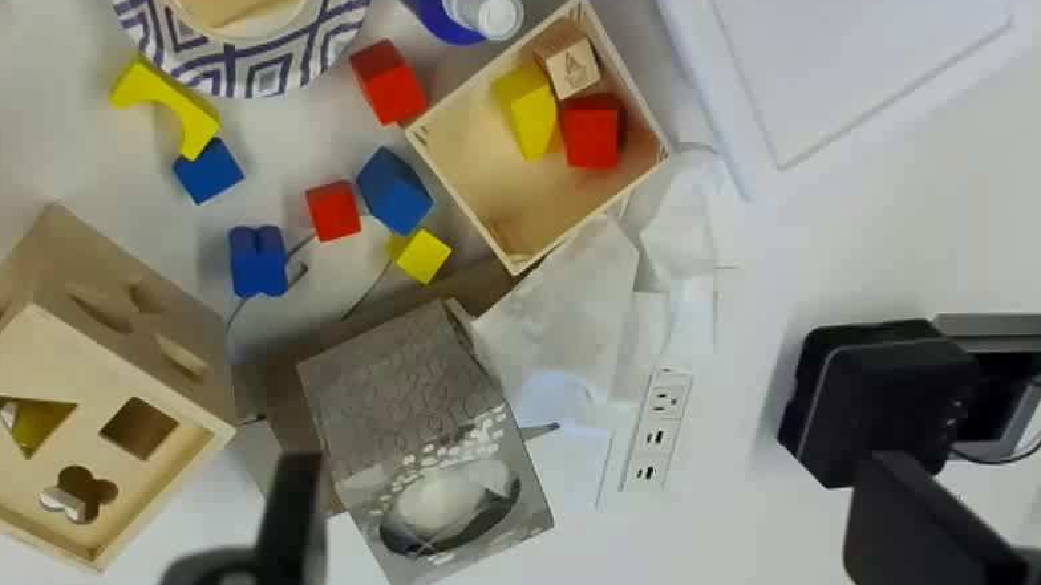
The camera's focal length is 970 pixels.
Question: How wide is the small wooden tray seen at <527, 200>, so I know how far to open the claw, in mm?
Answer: 140mm

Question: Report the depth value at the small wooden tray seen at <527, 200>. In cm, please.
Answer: 69.0cm

